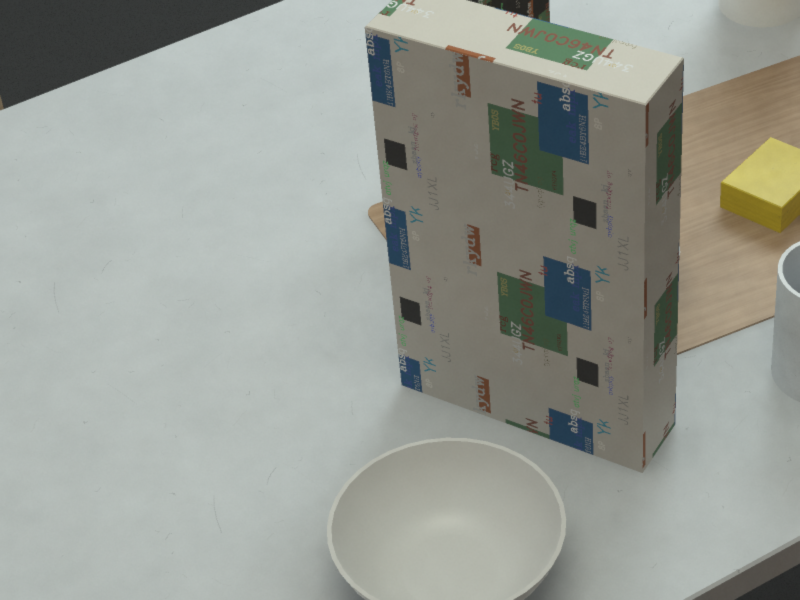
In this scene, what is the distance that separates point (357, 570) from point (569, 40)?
36.4 cm

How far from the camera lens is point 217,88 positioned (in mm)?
1741

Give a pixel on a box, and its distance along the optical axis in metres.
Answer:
[765,186], 1.540 metres

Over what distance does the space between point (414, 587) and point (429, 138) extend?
29.1 cm

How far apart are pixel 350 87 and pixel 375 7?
0.405ft

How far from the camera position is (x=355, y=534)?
1.307m

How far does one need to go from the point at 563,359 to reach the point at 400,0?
0.865 feet

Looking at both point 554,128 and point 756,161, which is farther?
point 756,161

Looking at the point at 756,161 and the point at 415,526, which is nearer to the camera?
the point at 415,526

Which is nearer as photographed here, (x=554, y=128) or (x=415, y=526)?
(x=554, y=128)

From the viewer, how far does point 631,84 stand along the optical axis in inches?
46.22

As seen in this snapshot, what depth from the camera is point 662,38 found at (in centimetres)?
174.7

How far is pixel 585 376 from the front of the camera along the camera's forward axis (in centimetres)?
133.4

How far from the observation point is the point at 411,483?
1337 millimetres

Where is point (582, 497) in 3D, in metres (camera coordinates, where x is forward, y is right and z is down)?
(1.353, 0.123, 0.133)

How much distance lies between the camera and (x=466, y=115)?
1.242 m

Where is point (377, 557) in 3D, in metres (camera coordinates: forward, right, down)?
(1.312, -0.015, 0.169)

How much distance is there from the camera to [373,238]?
1.573m
